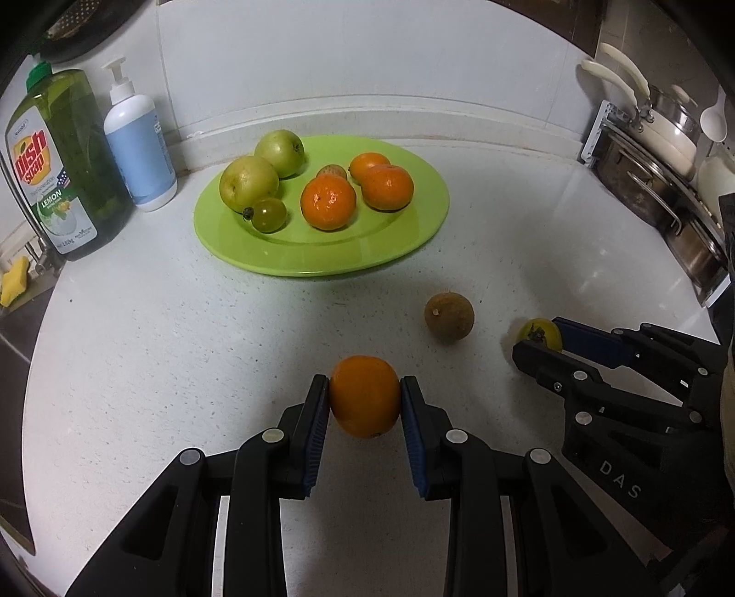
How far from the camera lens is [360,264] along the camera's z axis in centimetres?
16.8

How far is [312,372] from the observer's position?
149 mm

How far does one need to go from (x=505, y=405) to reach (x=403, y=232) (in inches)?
5.23

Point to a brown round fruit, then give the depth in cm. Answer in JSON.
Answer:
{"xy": [449, 318], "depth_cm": 14.8}

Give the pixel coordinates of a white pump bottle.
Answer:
(140, 147)

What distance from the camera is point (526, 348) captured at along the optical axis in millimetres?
131

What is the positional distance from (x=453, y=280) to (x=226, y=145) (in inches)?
12.20

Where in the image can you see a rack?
(593, 135)

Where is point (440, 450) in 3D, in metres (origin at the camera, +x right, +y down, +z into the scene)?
(0.022, 0.040, 0.074)

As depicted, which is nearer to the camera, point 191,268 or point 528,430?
point 528,430

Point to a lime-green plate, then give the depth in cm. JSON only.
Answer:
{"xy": [322, 264], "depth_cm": 16.8}

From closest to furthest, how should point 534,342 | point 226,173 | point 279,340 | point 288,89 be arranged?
1. point 534,342
2. point 279,340
3. point 226,173
4. point 288,89

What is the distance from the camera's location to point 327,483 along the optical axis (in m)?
0.116

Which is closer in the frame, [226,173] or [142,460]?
[142,460]

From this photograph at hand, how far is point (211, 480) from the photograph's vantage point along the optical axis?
0.202 ft

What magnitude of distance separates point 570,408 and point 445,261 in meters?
0.139

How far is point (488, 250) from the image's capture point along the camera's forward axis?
211mm

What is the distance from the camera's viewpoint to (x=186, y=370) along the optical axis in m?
0.143

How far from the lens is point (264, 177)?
193mm

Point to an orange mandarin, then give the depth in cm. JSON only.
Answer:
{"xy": [365, 396], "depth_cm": 10.3}

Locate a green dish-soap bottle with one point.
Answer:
(60, 170)

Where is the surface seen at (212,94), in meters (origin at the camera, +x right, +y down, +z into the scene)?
(-0.181, -0.258, 0.223)

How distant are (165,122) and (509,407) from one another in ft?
1.467
